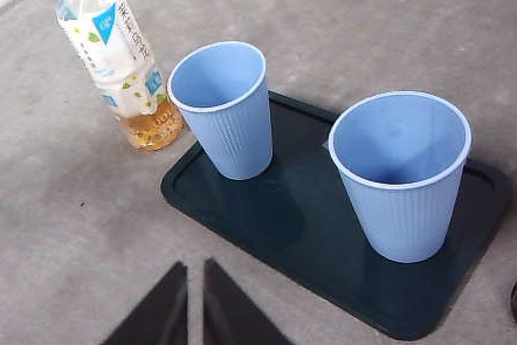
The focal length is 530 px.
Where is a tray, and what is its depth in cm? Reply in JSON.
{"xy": [289, 216], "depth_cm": 43.9}
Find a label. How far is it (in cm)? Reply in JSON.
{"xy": [107, 39], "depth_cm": 43.2}
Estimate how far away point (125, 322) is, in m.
0.092
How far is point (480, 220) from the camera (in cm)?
38.9
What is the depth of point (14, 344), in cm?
44.3
